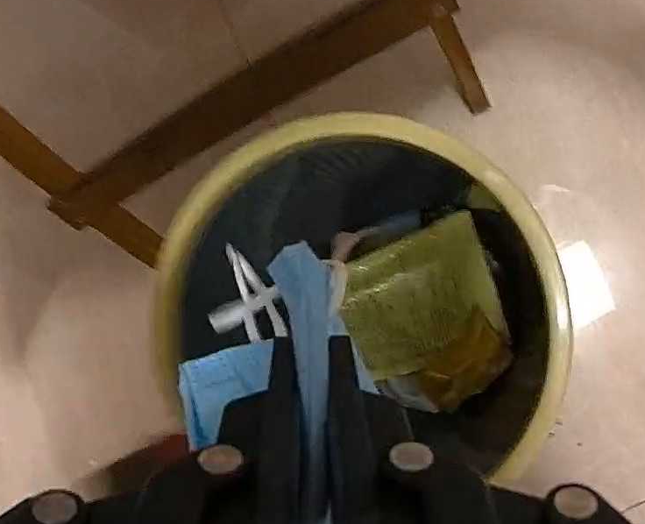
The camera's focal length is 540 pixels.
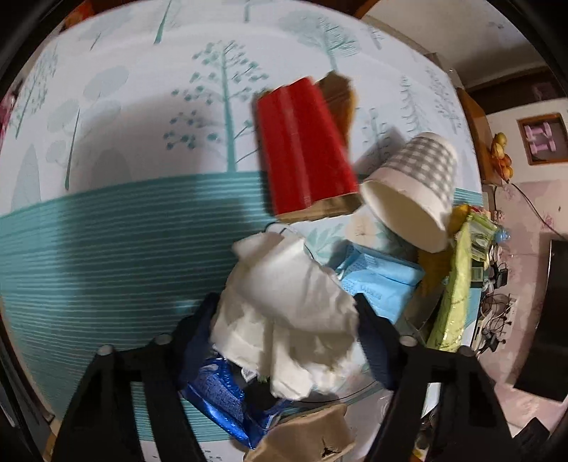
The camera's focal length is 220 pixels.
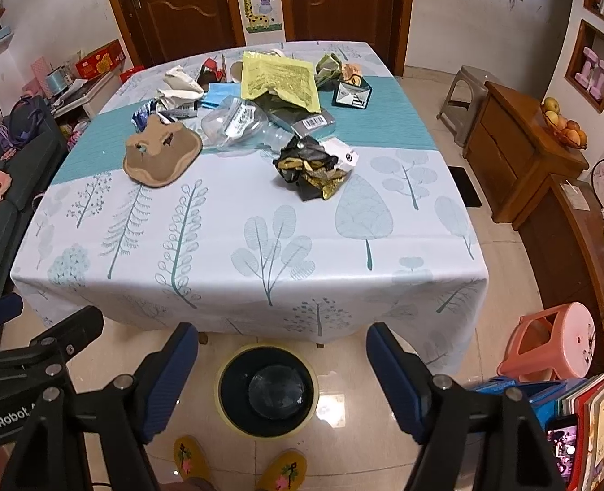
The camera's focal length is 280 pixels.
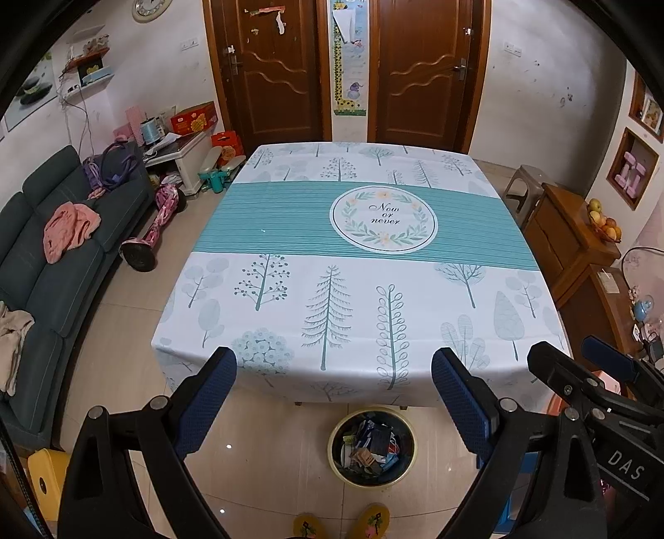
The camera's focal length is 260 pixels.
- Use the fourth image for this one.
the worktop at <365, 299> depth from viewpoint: 34.9 centimeters
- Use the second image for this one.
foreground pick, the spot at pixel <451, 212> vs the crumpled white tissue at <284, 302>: the crumpled white tissue at <284, 302>
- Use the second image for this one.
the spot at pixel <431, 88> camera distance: 20.6 centimeters
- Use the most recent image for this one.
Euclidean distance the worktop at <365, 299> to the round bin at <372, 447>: 55.7 centimeters
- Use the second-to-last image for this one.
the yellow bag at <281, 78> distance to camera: 32.5 centimeters
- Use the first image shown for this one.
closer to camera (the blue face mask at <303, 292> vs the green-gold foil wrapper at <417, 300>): the blue face mask
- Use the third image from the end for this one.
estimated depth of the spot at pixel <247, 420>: 10.4 centimeters
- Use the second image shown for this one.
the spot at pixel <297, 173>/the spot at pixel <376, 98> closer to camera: the spot at pixel <297, 173>
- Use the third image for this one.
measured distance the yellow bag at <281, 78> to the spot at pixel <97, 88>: 184.9 centimeters
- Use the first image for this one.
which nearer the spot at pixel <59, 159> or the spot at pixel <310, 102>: the spot at pixel <59, 159>
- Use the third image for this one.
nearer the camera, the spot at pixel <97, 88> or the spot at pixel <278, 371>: the spot at pixel <278, 371>
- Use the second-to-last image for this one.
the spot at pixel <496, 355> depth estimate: 77.0 centimeters
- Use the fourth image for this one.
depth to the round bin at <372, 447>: 63.9 centimeters
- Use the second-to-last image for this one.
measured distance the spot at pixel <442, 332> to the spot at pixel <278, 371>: 58.5 centimeters
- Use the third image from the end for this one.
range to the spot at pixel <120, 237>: 10.8 centimeters
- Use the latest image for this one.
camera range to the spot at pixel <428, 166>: 58.3 centimeters
